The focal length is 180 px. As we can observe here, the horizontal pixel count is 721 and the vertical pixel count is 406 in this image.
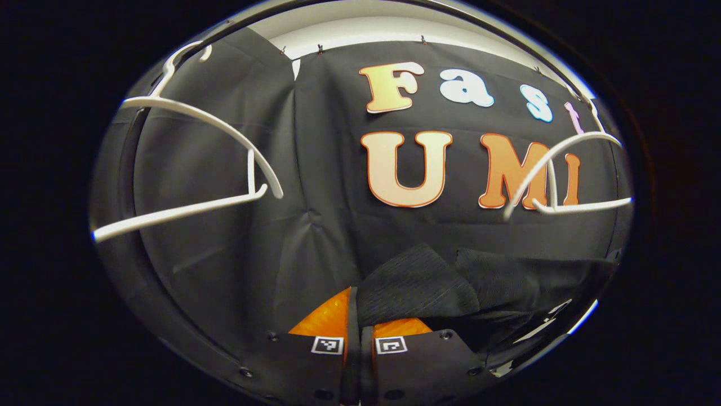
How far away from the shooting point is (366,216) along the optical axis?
2.417 feet

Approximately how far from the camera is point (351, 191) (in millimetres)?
730

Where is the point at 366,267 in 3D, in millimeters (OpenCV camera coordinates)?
(33, 329, 801)

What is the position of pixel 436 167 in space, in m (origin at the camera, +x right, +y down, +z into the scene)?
(0.286, -0.163, 0.616)

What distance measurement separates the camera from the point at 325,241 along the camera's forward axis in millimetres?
754

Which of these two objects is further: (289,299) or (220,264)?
(289,299)

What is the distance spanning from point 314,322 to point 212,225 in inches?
18.96

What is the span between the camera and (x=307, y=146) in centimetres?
67.7

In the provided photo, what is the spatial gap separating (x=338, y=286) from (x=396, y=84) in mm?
1073

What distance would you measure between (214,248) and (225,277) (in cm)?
10.7

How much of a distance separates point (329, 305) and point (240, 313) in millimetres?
589

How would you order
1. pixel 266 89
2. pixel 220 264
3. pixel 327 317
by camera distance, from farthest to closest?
pixel 266 89
pixel 220 264
pixel 327 317

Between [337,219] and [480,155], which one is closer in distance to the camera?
[480,155]

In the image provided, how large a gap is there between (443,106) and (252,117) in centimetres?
71.8

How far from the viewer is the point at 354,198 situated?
734mm

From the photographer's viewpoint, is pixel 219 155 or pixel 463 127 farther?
pixel 463 127

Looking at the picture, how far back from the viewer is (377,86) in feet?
1.97

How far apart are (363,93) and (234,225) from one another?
0.73 meters

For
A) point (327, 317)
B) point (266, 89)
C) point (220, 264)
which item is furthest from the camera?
point (266, 89)

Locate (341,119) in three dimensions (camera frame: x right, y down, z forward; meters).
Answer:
(-0.076, -0.404, 0.668)

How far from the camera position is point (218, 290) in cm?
35.1

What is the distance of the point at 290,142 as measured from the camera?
64.9 cm

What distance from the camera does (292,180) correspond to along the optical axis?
661mm
